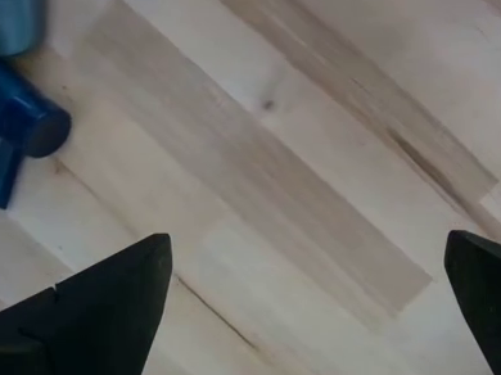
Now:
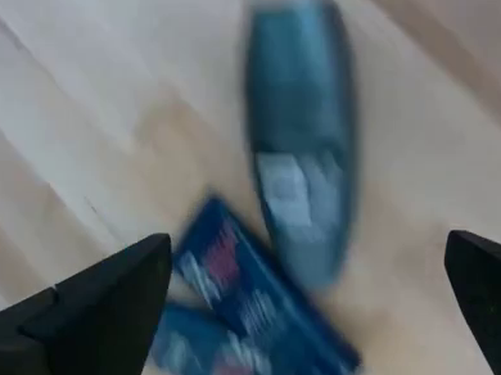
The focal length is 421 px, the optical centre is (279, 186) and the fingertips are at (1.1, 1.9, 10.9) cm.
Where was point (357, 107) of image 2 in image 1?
out of view
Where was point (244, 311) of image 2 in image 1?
out of view
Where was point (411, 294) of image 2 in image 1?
[107, 67]
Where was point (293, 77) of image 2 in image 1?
out of view
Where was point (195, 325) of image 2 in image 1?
out of view
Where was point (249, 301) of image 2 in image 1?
out of view
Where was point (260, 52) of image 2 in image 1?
out of view
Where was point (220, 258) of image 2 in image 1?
out of view
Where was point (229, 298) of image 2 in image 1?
out of view
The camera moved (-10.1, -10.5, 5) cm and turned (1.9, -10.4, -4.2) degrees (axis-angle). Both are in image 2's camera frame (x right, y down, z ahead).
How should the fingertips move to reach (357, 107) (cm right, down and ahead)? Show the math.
Match in image 1: out of view, so can't triangulate
Estimated depth ~ 17.7 cm
Right of the camera = (x - centre x) * depth / focal length = (357 - 279) * 17.7 / 421 = 3.3 cm
Down from the camera = (y - centre y) * depth / focal length = (107 - 186) * 17.7 / 421 = -3.3 cm
Offset = (right, down, depth) - fingertips = (3.3, -3.3, 17.7) - (1.1, 1.9, 10.9) = (2.2, -5.2, 6.8) cm
Between the fingers? no
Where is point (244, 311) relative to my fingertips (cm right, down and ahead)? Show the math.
Match in image 1: out of view, so can't triangulate
Estimated depth ~ 18.1 cm
Right of the camera = (x - centre x) * depth / focal length = (244 - 279) * 18.1 / 421 = -1.5 cm
Down from the camera = (y - centre y) * depth / focal length = (311 - 186) * 18.1 / 421 = 5.4 cm
Offset = (right, down, depth) - fingertips = (-1.5, 5.4, 18.1) - (1.1, 1.9, 10.9) = (-2.6, 3.5, 7.2) cm
Between the fingers? no
